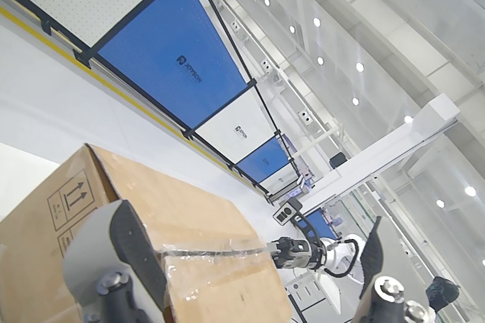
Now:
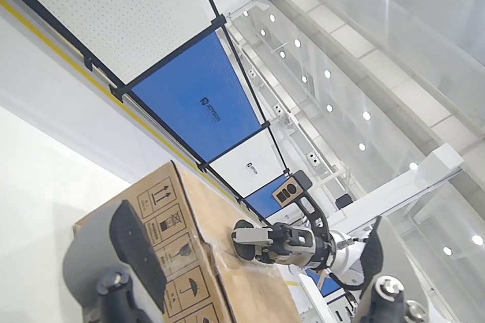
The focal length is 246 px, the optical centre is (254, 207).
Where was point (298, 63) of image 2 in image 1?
[285, 11]
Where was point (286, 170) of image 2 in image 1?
[276, 131]
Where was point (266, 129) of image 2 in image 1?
[253, 88]
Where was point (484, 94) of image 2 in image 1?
[482, 39]
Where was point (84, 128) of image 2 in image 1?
[47, 102]
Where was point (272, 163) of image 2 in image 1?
[261, 125]
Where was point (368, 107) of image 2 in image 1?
[362, 58]
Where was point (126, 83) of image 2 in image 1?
[91, 45]
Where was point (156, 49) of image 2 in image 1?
[119, 2]
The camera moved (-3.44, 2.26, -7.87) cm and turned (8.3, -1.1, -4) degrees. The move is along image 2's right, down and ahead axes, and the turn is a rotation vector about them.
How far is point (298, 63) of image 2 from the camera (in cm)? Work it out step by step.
Same point in image 1: (285, 11)
Lens distortion: too large to triangulate
Depth ≈ 681.0 cm
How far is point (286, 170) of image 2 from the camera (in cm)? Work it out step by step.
Same point in image 1: (276, 131)
Lens distortion: small
Corrected for the turn = (276, 131) rotated by (-8.3, 1.1, 4) degrees = (284, 170)
Shift in x = 284 − 286 = -2 px, too small to triangulate
Depth ≈ 407.6 cm
